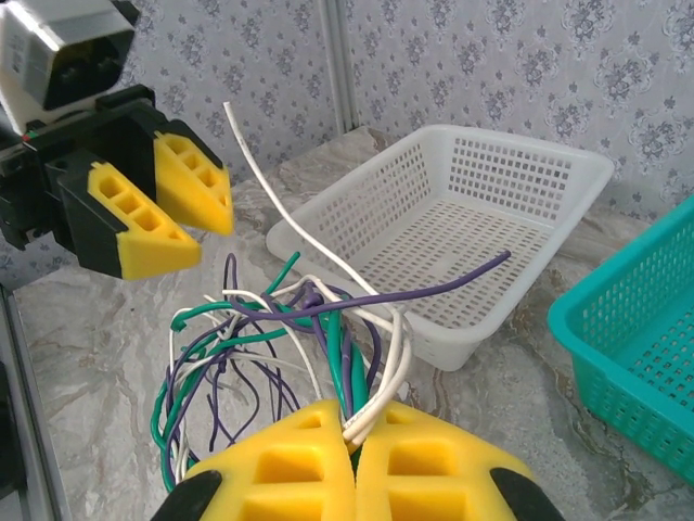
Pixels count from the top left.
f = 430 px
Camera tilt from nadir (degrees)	51
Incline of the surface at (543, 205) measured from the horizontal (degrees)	74
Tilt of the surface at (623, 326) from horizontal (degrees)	77
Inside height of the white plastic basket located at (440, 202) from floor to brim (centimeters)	10.0
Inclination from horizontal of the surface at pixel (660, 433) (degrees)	75
